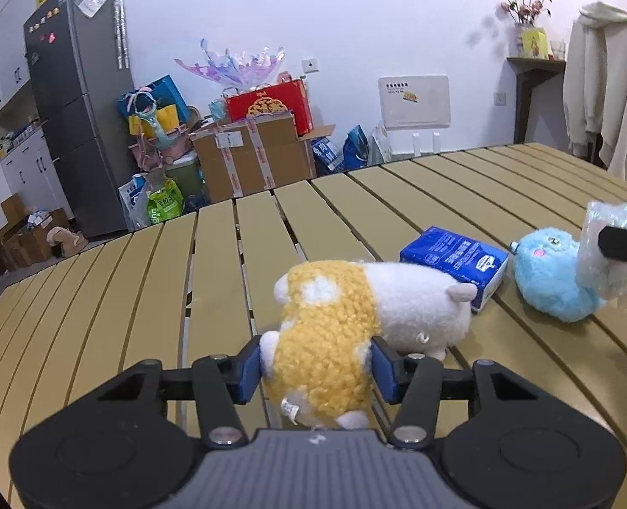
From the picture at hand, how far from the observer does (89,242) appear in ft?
6.217

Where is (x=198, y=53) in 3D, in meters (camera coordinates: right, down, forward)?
(-0.748, -1.305, 1.648)

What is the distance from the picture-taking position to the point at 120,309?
0.274 metres

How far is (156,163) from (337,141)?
3.713ft

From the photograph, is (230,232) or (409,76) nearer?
(230,232)

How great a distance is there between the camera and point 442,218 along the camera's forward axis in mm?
312

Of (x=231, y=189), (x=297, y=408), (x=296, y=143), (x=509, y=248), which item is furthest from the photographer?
(x=231, y=189)

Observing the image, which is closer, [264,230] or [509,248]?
[509,248]

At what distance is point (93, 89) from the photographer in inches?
54.24

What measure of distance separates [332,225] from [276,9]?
1.855 meters

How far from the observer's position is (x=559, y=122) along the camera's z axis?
1.496 m

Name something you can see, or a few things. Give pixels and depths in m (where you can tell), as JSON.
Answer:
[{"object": "slatted tan bench", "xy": [469, 186], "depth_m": 0.372}, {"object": "fluffy light-blue plush toy", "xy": [549, 276], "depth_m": 0.165}, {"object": "grey fridge", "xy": [79, 109], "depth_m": 1.358}, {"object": "yellow-and-white plush toy", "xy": [363, 313], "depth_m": 0.133}, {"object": "cream hoodie", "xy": [613, 97]}, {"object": "blue tissue pack", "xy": [456, 262], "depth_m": 0.202}]

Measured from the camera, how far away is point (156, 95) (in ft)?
5.126

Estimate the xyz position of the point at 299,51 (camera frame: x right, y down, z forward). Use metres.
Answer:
(-0.091, -1.220, 1.617)

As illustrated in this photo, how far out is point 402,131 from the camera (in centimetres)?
179.3

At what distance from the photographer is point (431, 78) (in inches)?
62.78

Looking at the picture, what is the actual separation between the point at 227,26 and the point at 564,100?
1850 mm

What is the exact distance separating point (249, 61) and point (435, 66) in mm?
1118
